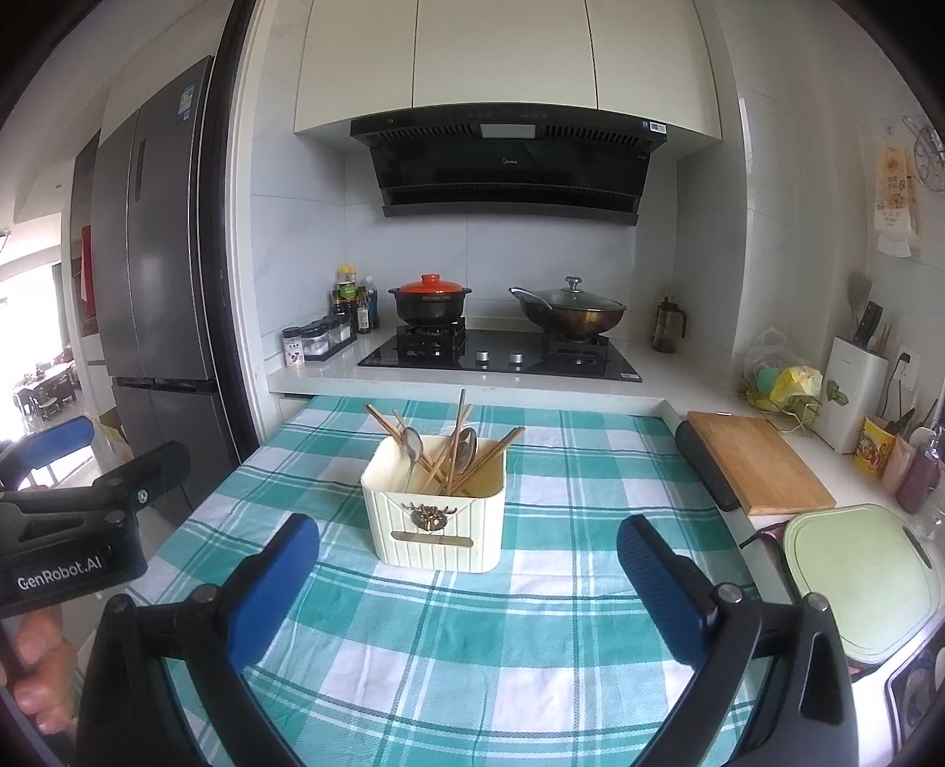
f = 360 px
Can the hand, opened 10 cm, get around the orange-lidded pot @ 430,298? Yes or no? no
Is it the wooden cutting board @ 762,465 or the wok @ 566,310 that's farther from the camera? The wok is more distant.
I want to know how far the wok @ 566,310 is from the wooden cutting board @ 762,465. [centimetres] Around 61.1 cm, point to point.
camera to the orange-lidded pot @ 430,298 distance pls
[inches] I'd estimate 39.5 in.
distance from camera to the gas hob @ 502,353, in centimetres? 104.4 cm.
